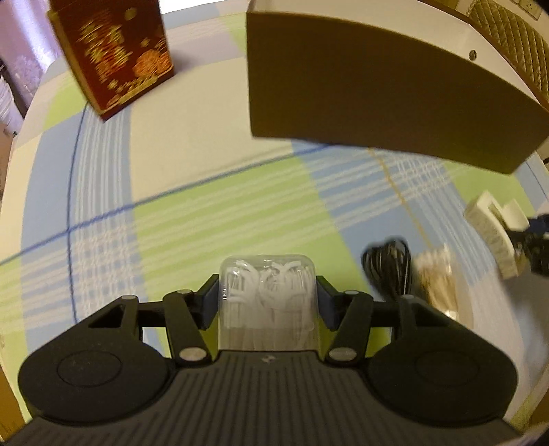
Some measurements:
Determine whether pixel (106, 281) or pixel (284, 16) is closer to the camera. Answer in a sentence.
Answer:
Pixel (284, 16) is the nearer one.
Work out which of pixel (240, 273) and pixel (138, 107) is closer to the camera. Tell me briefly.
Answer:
Pixel (240, 273), it seems.
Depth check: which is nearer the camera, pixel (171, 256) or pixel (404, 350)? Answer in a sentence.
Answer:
I'd say pixel (404, 350).
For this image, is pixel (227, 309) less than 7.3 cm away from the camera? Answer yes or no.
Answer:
no
